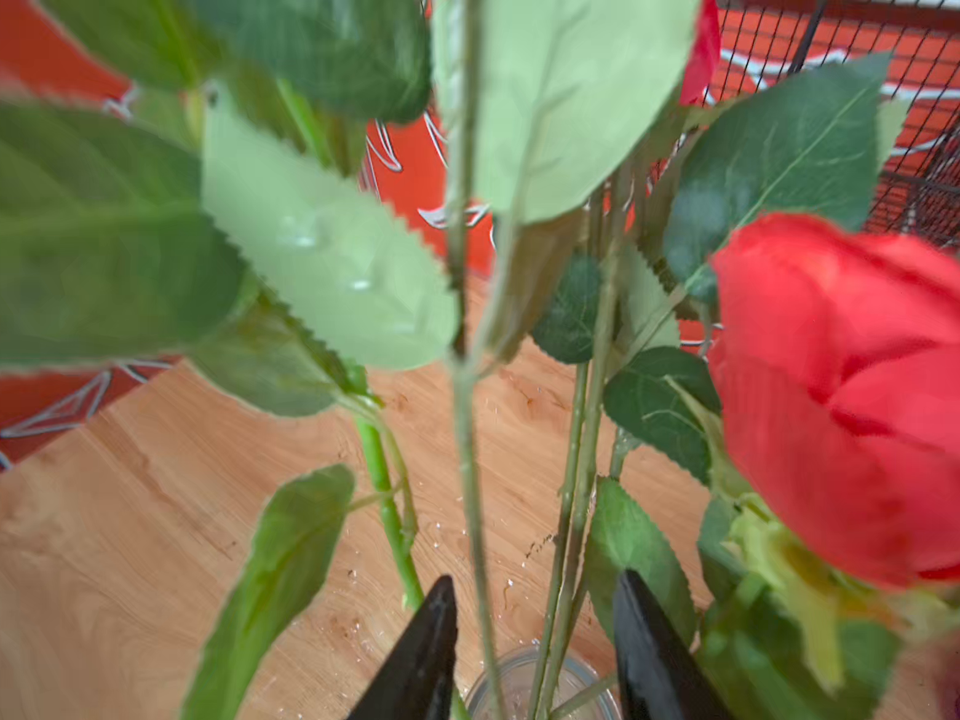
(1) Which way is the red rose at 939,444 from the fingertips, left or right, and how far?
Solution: right by 5.5 centimeters
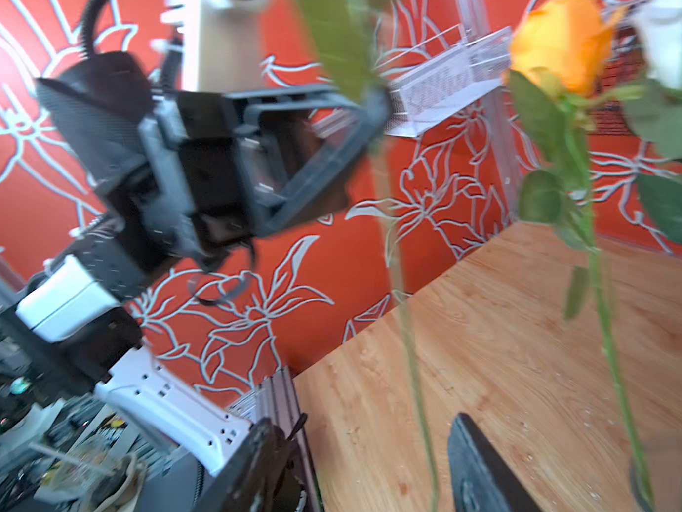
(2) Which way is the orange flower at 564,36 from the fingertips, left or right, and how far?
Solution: right by 12.9 centimeters
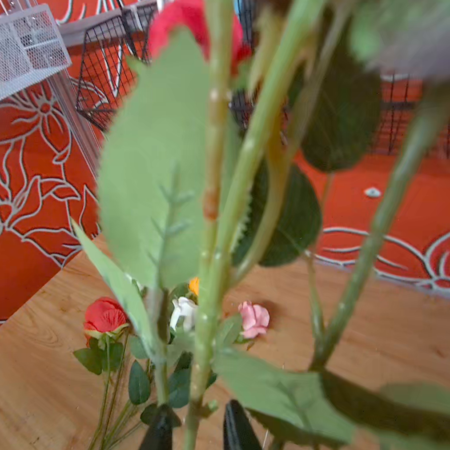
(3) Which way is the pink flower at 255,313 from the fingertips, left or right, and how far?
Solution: right by 8.7 centimeters
